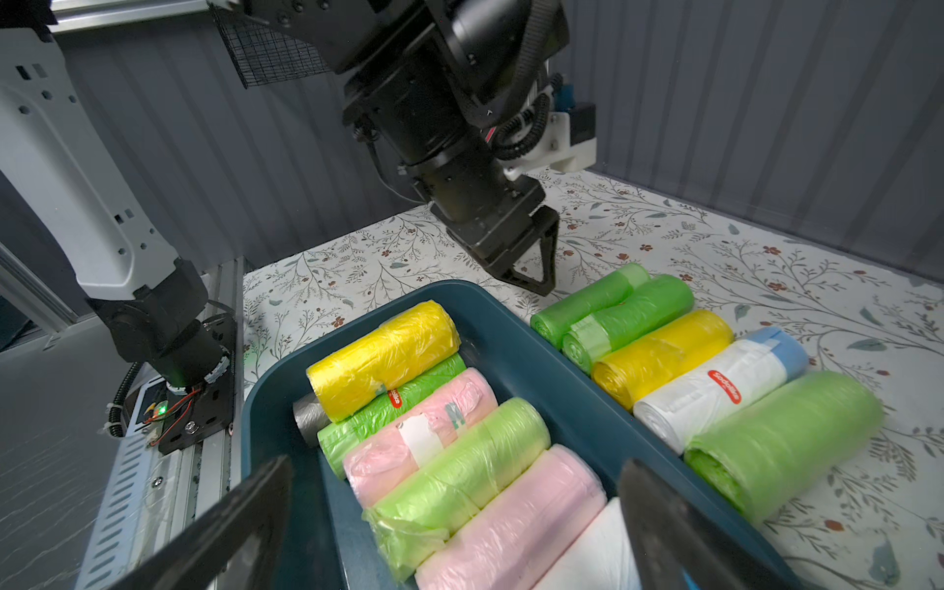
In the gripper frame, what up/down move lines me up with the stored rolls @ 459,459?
The up/down offset of the stored rolls @ 459,459 from the tool axis, in the gripper frame, is 121 mm down.

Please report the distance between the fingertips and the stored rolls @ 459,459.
The fingertips are 157 mm from the stored rolls @ 459,459.

